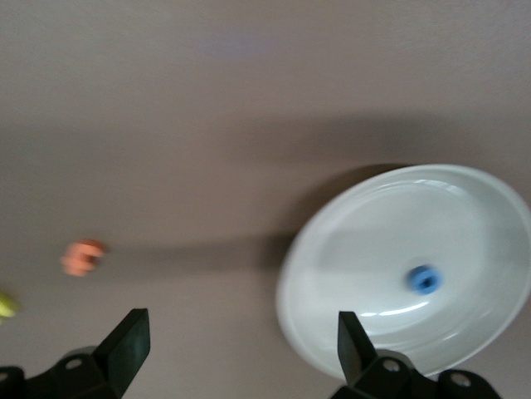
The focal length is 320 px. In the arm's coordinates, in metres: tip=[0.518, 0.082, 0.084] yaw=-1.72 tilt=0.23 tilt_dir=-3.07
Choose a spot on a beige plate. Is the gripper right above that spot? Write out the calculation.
Beige plate: pixel (348, 241)
Where the gripper would land: (246, 238)
Gap right in the picture ≈ 0.079 m
Gap up in the picture ≈ -0.003 m
Picture right, in the arm's axes = (cos(yaw), sin(yaw)) = (cos(-1.72), sin(-1.72)) = (-0.149, -0.989)
Picture up, in the arm's axes = (-sin(yaw), cos(yaw)) = (0.989, -0.149)
Move = gap right × picture right + gap up × picture up = 0.079 × (-0.149, -0.989) + (-0.003) × (0.989, -0.149) = (-0.015, -0.078) m
Target = tip + move = (0.518, 0.082) + (-0.015, -0.078) = (0.503, 0.004) m
Distance to move = √((-0.015)² + (-0.078)²) = 0.079 m
Lined up (within 0.02 m)? 0.079 ≥ 0.02, so no
